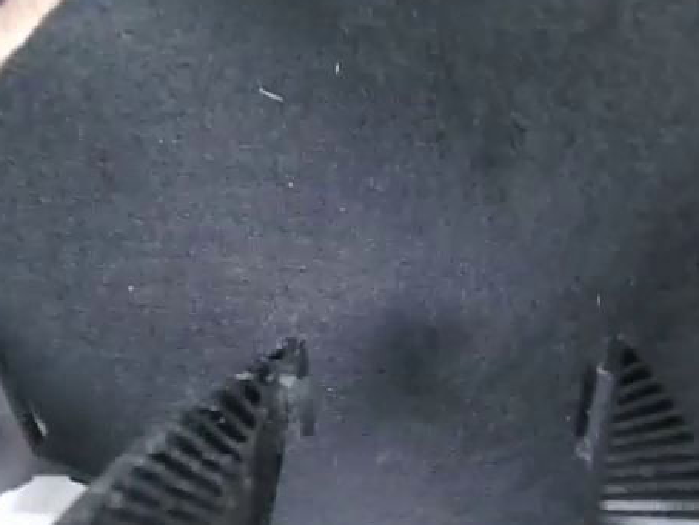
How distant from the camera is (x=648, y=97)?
138 mm

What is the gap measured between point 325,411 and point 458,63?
0.315ft

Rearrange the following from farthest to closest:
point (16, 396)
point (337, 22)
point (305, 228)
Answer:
point (16, 396) → point (305, 228) → point (337, 22)

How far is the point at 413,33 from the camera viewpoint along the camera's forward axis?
13.5 cm

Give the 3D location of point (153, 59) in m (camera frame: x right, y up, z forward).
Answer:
(-0.039, 0.041, 0.142)

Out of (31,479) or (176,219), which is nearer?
(176,219)

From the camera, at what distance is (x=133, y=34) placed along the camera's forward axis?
0.14 metres

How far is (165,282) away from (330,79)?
64mm

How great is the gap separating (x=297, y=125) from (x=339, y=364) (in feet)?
0.21

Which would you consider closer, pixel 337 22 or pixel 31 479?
pixel 337 22

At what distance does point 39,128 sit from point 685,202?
0.455 ft

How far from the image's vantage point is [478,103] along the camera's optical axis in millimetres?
142

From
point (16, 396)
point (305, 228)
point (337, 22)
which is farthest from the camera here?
point (16, 396)

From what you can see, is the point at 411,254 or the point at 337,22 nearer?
the point at 337,22

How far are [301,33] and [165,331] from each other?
0.08 m

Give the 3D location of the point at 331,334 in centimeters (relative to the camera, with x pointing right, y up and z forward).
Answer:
(-0.4, -1.8, 17.3)

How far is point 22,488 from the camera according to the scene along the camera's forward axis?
20.2 centimetres

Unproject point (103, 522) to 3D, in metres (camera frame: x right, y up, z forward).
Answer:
(-0.031, -0.033, 0.088)

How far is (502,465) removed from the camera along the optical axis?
191 mm

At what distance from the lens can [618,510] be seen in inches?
3.40

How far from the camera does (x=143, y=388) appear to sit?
0.19 meters

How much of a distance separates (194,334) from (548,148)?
9.5 cm

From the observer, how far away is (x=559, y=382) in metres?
0.17
